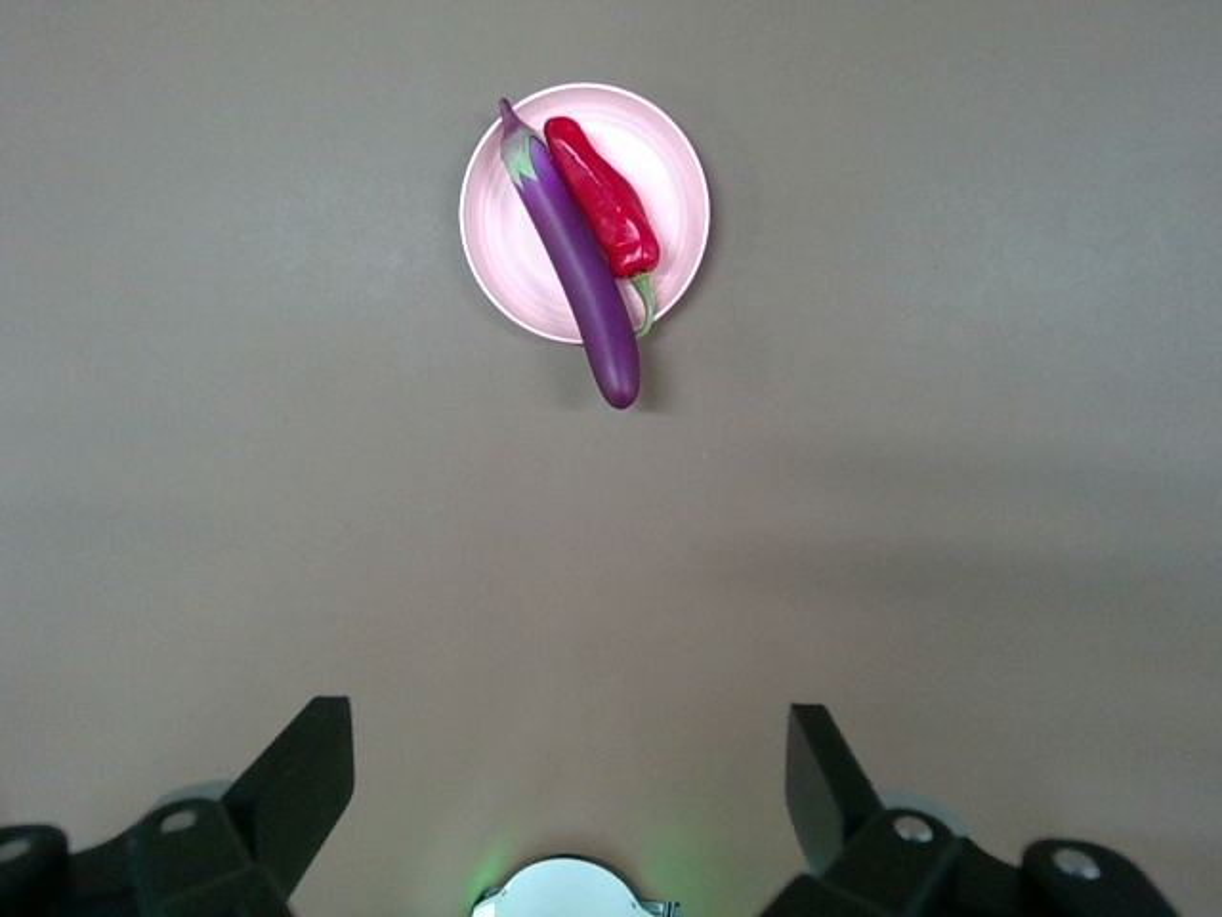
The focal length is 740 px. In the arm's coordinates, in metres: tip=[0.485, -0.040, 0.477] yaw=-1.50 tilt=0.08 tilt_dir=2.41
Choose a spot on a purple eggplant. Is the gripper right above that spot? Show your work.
Purple eggplant: at (573, 260)
Where the gripper would land: (635, 460)
Offset right in the image ~ -0.042 m
Offset up in the image ~ 0.160 m
Image right, in the arm's axes = (cos(yaw), sin(yaw)) = (cos(-1.50), sin(-1.50)) = (0.071, -0.997)
Image up, in the arm's axes = (-sin(yaw), cos(yaw)) = (0.997, 0.071)
Move = offset right * image right + offset up * image up = -0.042 * (0.071, -0.997) + 0.160 * (0.997, 0.071) = (0.157, 0.053) m
Target = tip + move = (0.485, -0.040) + (0.157, 0.053) = (0.642, 0.013) m
Distance to move = sqrt(0.157**2 + 0.053**2) = 0.166 m
Lined up (within 0.02 m)? 0.166 >= 0.02, so no
